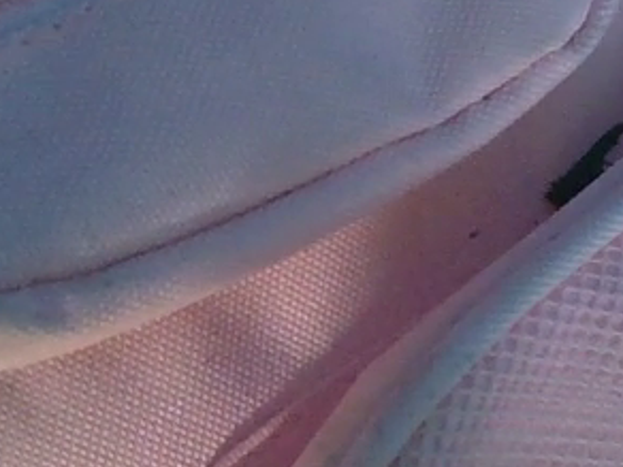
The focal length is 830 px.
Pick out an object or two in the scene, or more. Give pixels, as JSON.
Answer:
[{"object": "student bag", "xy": [190, 60]}]

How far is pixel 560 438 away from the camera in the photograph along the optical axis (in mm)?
100

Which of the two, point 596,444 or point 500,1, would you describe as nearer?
point 596,444

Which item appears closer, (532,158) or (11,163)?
(11,163)

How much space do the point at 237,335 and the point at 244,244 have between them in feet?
0.047

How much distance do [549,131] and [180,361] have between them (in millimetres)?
67

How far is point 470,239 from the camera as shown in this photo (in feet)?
0.403

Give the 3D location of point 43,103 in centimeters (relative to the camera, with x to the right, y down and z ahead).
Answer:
(-3.1, -1.5, 9.8)

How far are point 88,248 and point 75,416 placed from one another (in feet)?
0.076

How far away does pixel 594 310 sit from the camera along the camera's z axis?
103 millimetres

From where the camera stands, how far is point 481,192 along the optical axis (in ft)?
0.411

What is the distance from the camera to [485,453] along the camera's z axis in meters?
0.094

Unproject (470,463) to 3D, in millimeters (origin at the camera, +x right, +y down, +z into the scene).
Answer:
(18, 26, 92)

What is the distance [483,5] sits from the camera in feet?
0.407

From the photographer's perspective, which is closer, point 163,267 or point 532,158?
point 163,267

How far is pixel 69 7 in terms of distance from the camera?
0.334ft

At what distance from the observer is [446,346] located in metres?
0.095

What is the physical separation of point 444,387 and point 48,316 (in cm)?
4.6
